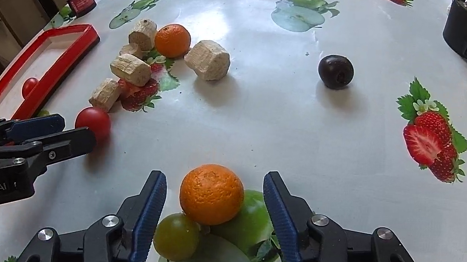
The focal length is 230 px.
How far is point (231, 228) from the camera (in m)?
0.125
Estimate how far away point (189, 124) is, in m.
0.177
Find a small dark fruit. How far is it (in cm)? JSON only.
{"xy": [336, 72], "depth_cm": 15.2}
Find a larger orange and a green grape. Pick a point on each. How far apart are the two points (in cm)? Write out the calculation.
Larger orange: at (210, 189), depth ≈ 11.0 cm
Green grape: at (177, 233), depth ≈ 10.7 cm
Difference across the image ≈ 2.9 cm
Depth difference = 11.0 − 10.7 = 0.3 cm
Distance = √(difference across the image² + depth difference²) = √(2.9² + 0.3²) = 2.9 cm
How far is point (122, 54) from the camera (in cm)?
22.9
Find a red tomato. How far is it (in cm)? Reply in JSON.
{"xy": [91, 117], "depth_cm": 17.1}
